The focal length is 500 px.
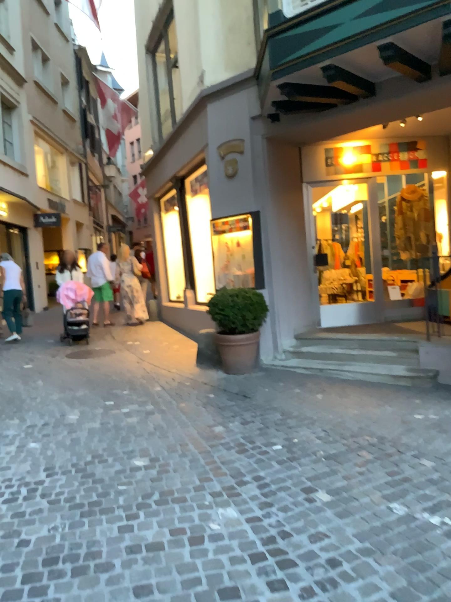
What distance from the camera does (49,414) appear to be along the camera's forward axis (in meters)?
4.54

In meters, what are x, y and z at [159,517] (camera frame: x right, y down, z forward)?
(-0.34, 1.17, 2.65)

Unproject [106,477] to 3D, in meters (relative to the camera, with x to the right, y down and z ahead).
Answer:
(-0.75, 1.15, 3.17)

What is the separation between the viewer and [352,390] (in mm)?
4996

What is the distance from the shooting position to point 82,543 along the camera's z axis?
2.45 m

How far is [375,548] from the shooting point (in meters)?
2.29

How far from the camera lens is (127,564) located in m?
2.26

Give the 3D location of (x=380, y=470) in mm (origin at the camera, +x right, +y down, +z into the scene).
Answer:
(959, 1080, 3094)

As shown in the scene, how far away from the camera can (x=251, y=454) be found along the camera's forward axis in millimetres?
3447

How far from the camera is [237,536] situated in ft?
8.00

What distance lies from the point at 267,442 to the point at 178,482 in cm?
84

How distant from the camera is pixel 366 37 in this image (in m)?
4.21

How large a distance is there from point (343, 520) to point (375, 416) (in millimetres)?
1703

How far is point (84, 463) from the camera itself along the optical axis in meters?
3.40

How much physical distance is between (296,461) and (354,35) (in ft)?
11.4
